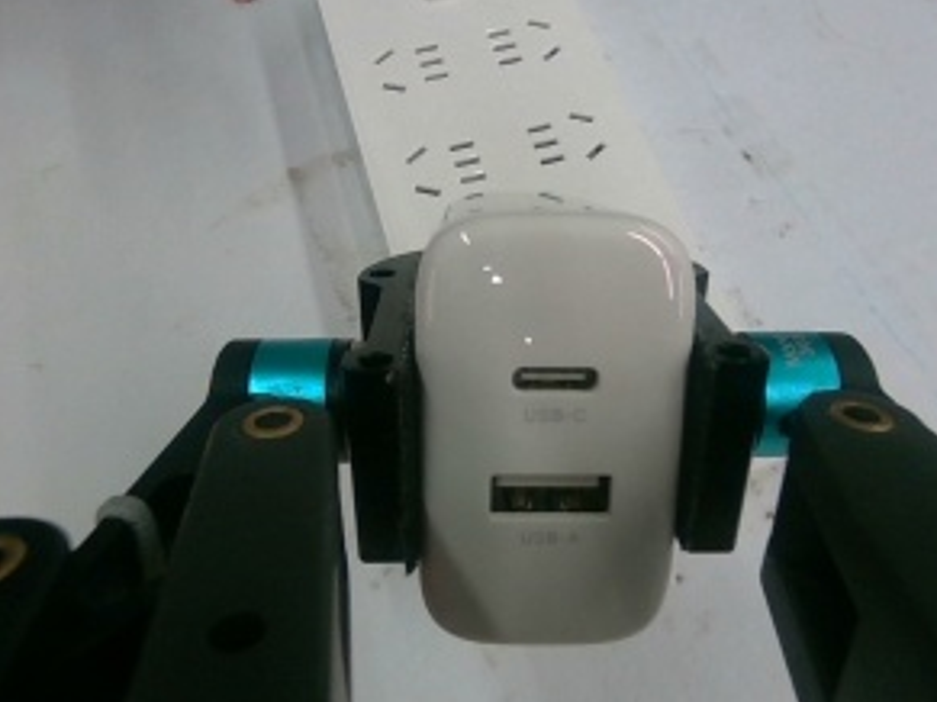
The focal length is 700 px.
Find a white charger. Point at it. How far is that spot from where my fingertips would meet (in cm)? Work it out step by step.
Where the fingertips would meet: pixel (524, 388), depth ~ 11.2 cm
White charger: pixel (558, 291), depth ~ 9.0 cm
Ahead = object depth - fingertip depth = 9.0 - 11.2 = -2.2 cm
Right of the fingertips ~ 0.3 cm
Down from the fingertips ~ -1.4 cm
Distance = sqrt(ahead**2 + right**2 + down**2) = sqrt((-2.2)**2 + 0.3**2 + (-1.4)**2) = 2.6 cm
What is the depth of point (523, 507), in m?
0.095
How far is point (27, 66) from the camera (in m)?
0.270
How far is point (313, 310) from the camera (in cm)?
22.7
